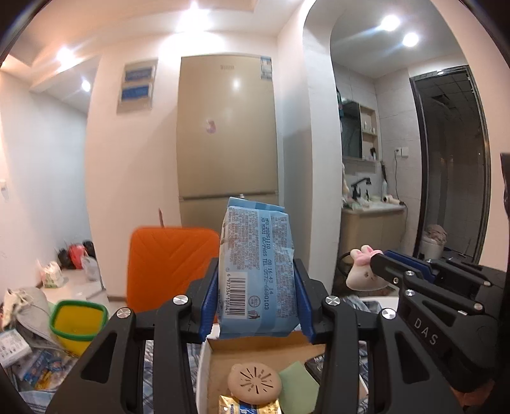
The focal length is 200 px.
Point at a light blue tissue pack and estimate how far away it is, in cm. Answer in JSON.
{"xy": [258, 264], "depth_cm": 10.4}
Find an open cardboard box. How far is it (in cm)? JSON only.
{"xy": [255, 347], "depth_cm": 30.8}
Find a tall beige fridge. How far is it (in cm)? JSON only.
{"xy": [228, 134], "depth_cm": 91.5}
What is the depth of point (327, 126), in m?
1.119
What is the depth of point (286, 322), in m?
0.096
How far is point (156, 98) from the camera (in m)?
1.201
